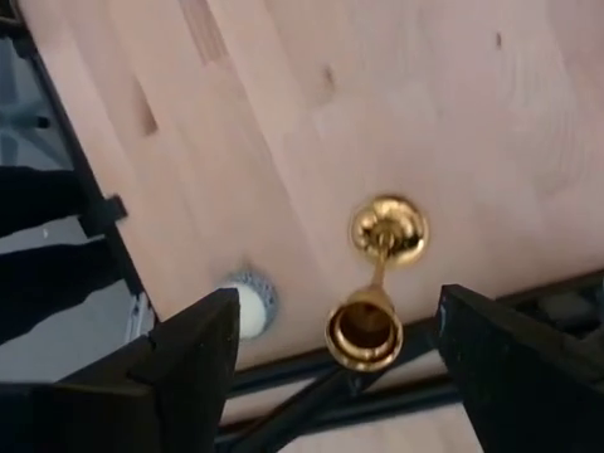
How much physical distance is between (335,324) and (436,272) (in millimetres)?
192

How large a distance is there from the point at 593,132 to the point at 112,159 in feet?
1.36

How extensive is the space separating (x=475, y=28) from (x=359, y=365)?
0.873ft

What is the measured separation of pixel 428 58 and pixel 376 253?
0.524 ft

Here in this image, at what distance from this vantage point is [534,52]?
297 mm

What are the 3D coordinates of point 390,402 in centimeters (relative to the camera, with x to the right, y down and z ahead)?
(7.6, 15.1, 35.0)

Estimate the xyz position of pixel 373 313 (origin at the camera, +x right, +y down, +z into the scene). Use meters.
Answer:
(0.031, 0.038, 0.179)

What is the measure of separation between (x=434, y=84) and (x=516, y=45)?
6.1 cm

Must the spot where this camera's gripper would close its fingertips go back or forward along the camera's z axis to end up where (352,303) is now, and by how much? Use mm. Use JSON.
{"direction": "forward", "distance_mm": 67}

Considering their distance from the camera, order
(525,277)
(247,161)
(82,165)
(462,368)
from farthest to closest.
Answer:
1. (82,165)
2. (247,161)
3. (525,277)
4. (462,368)

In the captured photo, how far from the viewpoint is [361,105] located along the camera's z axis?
33.5cm

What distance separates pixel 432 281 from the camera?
34.4 centimetres

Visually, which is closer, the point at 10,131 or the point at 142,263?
the point at 142,263

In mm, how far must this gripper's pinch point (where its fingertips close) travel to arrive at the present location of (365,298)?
69

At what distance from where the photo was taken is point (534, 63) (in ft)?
0.98

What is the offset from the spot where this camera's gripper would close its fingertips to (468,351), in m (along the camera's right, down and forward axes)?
(0.027, 0.007, -0.022)

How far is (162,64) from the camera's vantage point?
0.38m

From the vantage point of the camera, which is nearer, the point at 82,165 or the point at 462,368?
the point at 462,368

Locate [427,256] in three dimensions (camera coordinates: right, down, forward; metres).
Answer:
(0.104, 0.025, 0.342)

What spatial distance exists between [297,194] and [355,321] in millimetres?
198

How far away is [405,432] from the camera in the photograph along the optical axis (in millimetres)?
367

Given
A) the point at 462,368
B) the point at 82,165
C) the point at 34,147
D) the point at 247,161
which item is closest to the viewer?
the point at 462,368

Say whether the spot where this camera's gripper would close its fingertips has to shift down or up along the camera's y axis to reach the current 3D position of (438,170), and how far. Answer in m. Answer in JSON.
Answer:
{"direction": "up", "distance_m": 0.064}

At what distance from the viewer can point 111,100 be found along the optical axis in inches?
15.57

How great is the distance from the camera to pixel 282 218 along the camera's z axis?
37.0 cm

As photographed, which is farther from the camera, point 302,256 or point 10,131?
point 10,131

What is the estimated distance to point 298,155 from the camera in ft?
1.17
